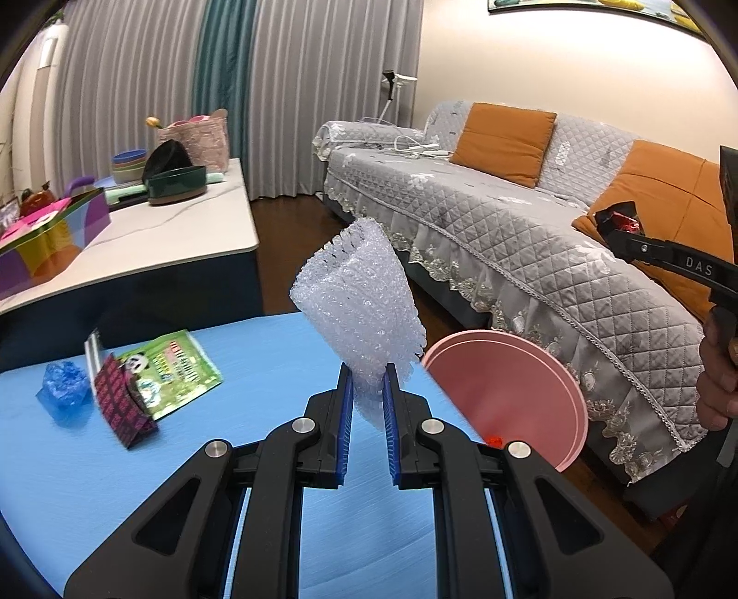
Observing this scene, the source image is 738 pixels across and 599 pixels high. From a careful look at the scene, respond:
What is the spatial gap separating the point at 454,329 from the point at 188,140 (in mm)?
964

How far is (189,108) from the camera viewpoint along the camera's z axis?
4.255 ft

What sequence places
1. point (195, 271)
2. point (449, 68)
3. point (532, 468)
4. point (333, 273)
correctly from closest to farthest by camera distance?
1. point (532, 468)
2. point (333, 273)
3. point (195, 271)
4. point (449, 68)

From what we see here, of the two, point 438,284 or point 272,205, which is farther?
point 272,205

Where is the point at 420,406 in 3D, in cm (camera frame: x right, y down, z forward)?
(1.7, 3.5, 8.8)

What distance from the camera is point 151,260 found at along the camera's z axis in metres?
0.24

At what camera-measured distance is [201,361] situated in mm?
259

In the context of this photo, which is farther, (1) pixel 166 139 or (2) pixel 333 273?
(1) pixel 166 139

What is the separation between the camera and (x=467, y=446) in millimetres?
65

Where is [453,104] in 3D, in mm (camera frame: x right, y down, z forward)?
(529, -1233, 1420)

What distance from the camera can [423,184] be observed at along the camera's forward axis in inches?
31.74

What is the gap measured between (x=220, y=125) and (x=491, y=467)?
90.7 centimetres

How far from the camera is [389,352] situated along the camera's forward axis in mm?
118

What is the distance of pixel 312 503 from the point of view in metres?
0.17

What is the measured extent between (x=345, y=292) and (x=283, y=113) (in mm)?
2128

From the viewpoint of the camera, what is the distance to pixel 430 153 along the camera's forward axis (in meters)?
1.44

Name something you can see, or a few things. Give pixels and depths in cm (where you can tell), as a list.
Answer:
- pink bin [498,382]: 43.3 cm
- blue table [201,419]: 21.0 cm
- grey quilted sofa [531,239]: 51.9 cm
- green snack packet [175,373]: 23.4 cm
- white foam net sleeve [360,313]
- dark red patterned packet [122,405]

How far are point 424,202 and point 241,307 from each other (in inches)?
26.17
